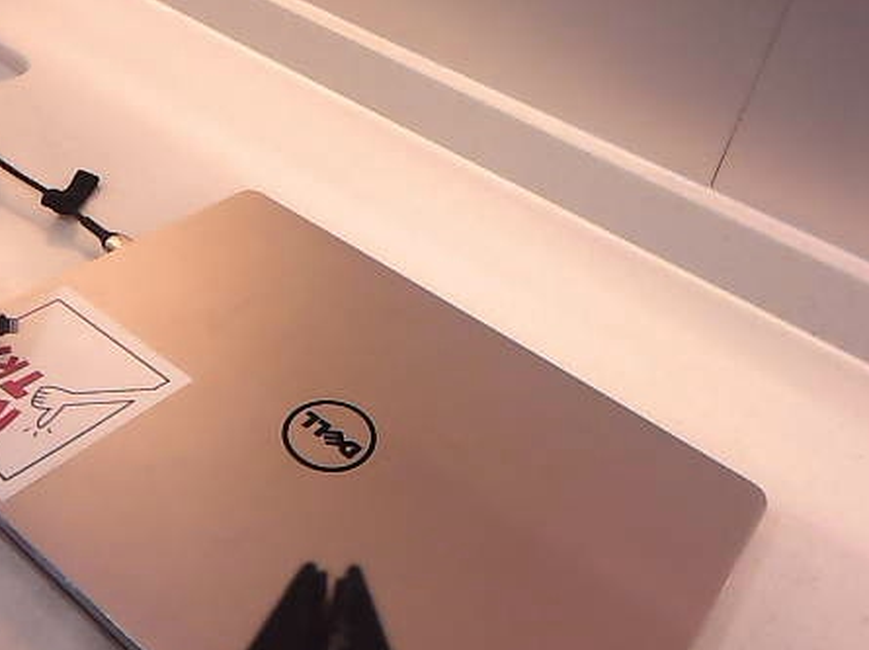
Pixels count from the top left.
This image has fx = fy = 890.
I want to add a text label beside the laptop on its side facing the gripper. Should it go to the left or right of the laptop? Right
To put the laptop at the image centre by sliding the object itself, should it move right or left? Right
